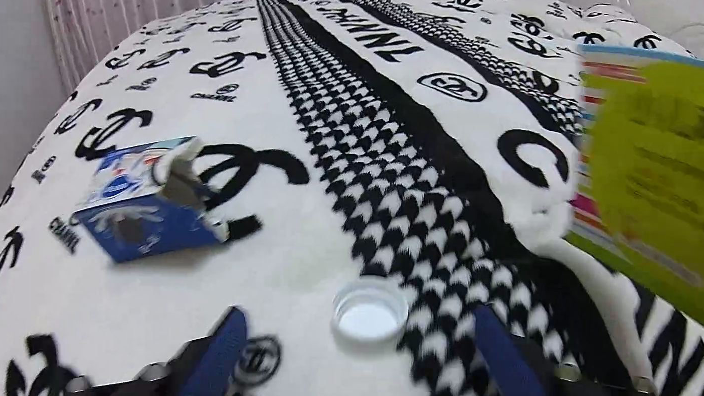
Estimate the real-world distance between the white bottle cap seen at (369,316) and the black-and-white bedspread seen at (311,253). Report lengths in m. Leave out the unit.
0.045
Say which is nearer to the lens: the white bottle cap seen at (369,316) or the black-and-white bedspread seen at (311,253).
white bottle cap
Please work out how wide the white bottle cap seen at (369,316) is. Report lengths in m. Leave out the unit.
0.033
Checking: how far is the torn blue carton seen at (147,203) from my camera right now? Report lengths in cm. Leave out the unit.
11.8
